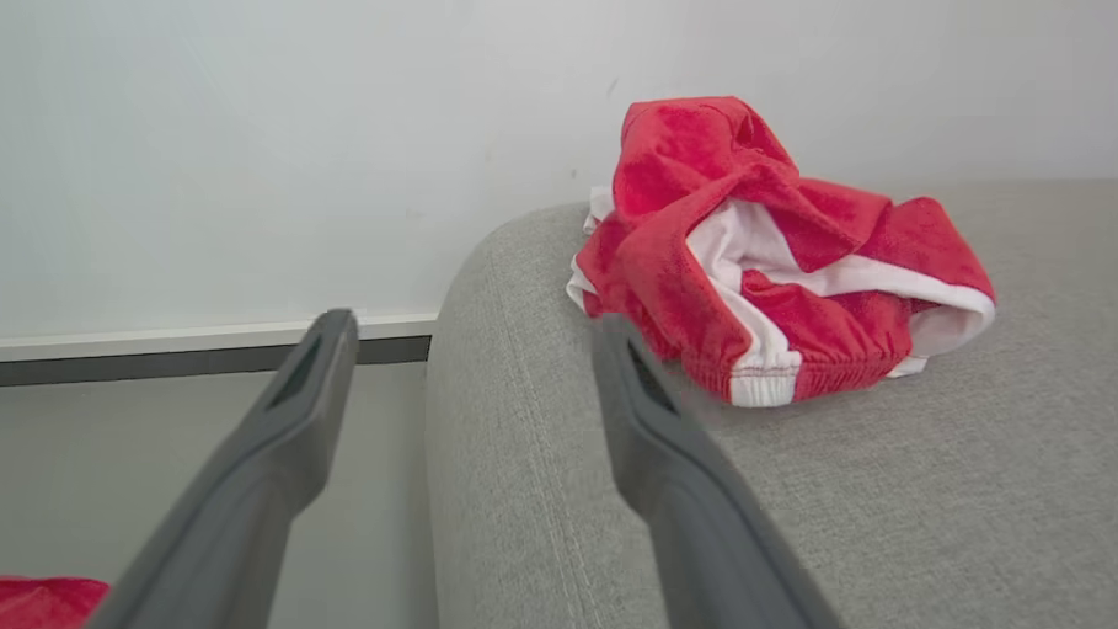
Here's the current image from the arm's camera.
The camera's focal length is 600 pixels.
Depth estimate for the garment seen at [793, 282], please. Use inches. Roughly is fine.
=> around 9 inches
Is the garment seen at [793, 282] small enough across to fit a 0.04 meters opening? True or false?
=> false
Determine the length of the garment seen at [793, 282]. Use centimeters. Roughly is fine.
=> around 14 centimeters
